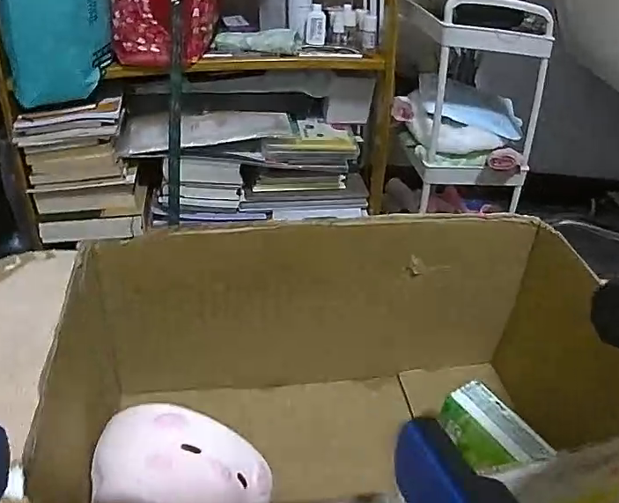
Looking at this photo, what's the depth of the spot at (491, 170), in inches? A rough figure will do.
34 in
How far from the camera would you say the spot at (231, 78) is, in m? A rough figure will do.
0.92 m
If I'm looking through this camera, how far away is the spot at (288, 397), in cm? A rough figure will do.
31 cm
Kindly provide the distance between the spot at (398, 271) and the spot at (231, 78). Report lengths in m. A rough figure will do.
0.73 m
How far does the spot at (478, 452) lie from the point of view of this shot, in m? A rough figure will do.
0.23 m
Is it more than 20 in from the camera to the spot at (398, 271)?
no
